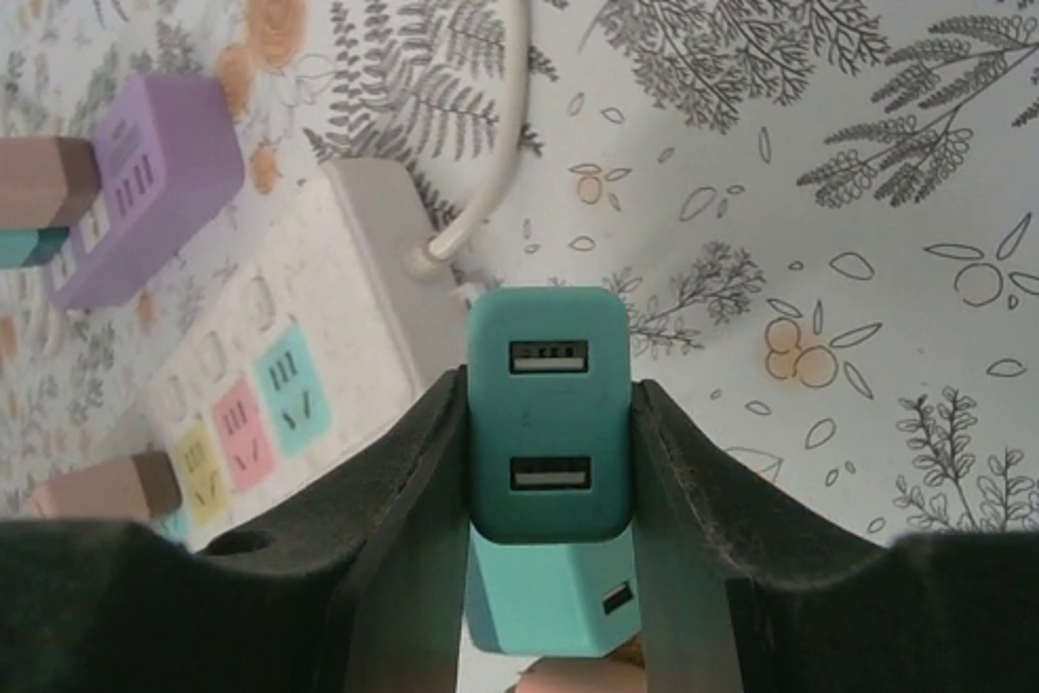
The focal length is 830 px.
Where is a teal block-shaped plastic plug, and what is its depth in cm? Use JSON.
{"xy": [549, 413], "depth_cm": 12.4}
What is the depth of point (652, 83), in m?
0.194
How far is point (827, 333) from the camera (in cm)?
17.2
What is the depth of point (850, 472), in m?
0.173
